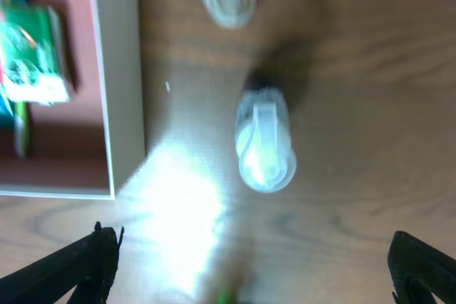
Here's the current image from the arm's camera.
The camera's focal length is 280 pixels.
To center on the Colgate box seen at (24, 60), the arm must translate left.
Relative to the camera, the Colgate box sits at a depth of 264 mm.
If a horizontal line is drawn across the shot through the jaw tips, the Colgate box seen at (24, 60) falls above it.
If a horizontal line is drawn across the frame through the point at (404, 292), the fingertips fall above it.
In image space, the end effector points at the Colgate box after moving up.
